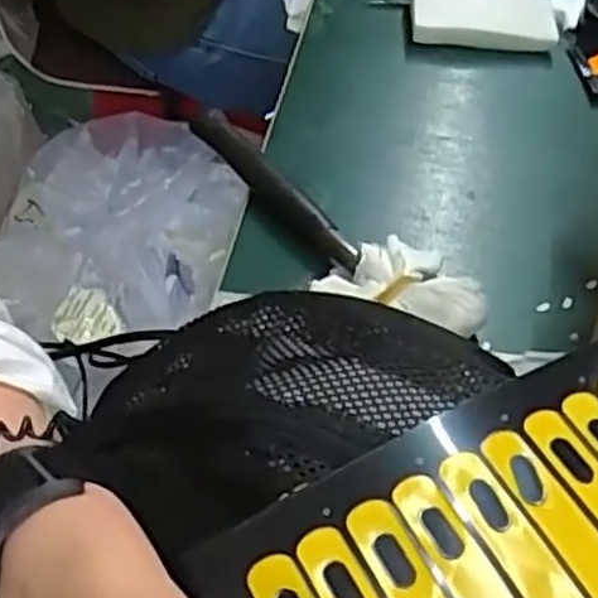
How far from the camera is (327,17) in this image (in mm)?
619

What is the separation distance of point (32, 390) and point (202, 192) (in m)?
0.590

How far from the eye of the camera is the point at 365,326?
0.412 metres

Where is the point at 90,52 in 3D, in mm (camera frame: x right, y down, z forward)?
(-234, -276, 934)

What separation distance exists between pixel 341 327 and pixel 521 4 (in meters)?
0.340

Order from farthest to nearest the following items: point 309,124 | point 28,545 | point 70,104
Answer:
point 70,104 > point 309,124 > point 28,545

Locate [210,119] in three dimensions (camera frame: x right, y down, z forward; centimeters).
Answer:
(-5.6, -11.3, 52.8)

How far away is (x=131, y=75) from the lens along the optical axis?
3.039 feet

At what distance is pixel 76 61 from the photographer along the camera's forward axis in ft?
3.058

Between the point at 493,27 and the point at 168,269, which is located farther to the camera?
the point at 168,269

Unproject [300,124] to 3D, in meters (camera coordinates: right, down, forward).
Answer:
(0.001, -0.116, 0.559)

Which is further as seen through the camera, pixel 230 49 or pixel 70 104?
pixel 70 104

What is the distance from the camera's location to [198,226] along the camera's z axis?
2.728ft

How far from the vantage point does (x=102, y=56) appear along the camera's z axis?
925 mm

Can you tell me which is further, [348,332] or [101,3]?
[101,3]

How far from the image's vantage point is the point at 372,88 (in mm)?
574

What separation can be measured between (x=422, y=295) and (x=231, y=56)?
0.512 meters

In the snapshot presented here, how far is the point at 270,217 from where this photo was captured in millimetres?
500

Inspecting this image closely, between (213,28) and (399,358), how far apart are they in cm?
53.6

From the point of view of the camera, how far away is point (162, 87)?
932 millimetres

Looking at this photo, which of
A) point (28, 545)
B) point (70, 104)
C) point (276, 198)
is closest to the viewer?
point (28, 545)

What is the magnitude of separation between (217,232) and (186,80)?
18.1 centimetres

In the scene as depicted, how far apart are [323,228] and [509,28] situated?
0.816 feet
